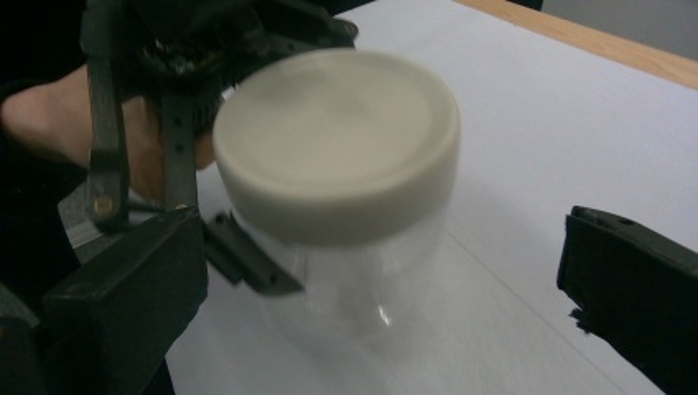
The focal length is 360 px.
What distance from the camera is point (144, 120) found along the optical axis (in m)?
0.136

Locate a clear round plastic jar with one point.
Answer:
(346, 280)

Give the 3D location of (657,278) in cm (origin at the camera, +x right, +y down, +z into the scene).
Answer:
(5.6, 1.5, 6.4)

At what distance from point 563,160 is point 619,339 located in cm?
26.6

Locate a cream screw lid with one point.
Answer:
[338,140]

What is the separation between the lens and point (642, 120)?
321 millimetres

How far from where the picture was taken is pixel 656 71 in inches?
15.06

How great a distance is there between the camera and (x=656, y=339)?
0.065m

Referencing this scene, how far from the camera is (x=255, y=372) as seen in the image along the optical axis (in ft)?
0.687

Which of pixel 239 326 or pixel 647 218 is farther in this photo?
pixel 647 218

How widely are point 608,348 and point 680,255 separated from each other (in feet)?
0.584

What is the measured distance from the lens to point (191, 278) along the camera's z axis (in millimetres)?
77

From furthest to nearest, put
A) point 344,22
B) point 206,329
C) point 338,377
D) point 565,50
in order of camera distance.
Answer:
point 565,50, point 206,329, point 338,377, point 344,22

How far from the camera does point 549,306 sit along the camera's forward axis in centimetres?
21.9

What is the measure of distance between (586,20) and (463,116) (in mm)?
1592

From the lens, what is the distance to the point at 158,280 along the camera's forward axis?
0.067 metres

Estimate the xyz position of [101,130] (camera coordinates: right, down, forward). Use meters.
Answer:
(-0.075, -0.020, 0.108)

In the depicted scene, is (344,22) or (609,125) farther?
(609,125)
